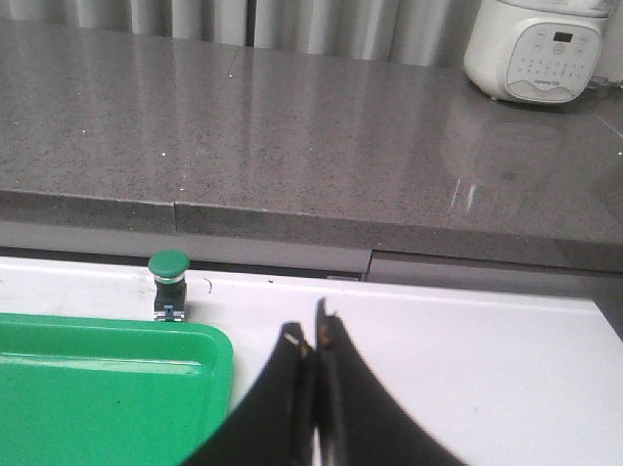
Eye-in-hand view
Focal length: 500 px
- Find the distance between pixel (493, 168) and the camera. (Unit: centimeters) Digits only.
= 70.6
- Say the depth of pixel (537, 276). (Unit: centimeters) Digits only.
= 61.9
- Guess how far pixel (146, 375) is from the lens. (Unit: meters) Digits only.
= 0.466
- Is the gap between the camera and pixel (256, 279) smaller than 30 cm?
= no
